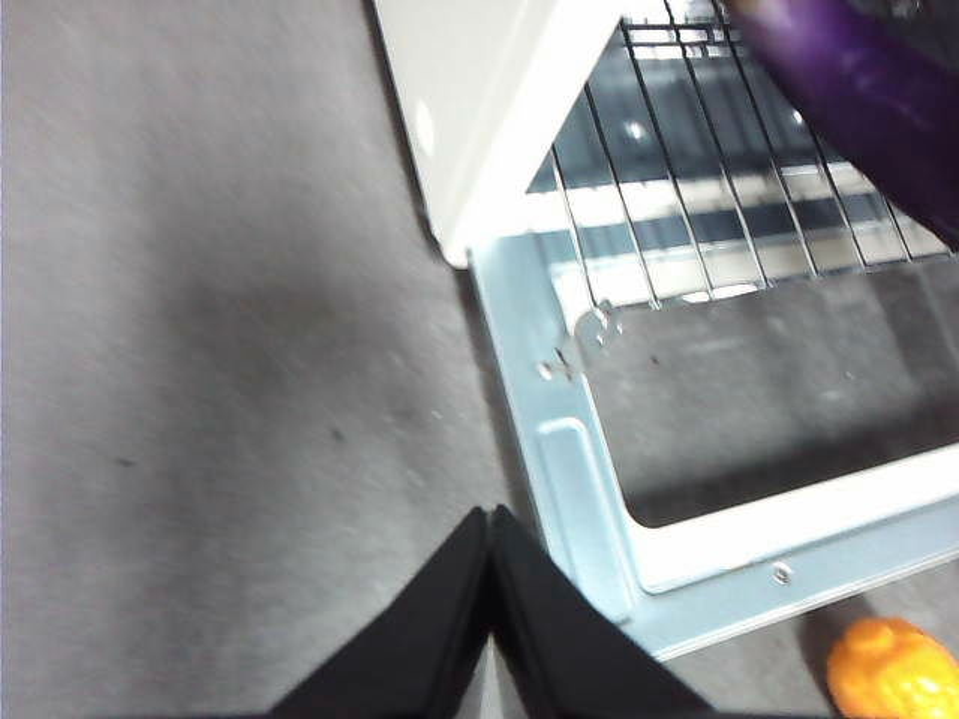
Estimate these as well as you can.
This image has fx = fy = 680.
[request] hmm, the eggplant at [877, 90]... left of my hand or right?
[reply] right
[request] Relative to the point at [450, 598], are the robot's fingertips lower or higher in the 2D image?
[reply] higher
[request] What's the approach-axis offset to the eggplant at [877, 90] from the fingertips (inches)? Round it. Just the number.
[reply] 7
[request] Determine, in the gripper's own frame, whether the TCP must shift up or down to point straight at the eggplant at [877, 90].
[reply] up
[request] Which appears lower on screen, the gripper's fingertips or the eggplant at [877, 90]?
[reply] the gripper's fingertips
